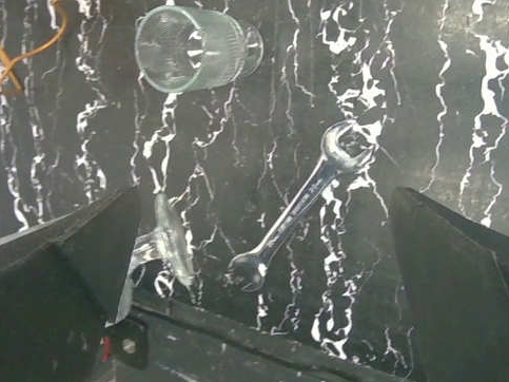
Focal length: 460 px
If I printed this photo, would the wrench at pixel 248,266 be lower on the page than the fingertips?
yes
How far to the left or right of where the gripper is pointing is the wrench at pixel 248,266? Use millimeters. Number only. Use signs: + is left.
20
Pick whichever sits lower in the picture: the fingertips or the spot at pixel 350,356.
the spot at pixel 350,356
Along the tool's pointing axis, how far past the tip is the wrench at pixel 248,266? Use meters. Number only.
0.131
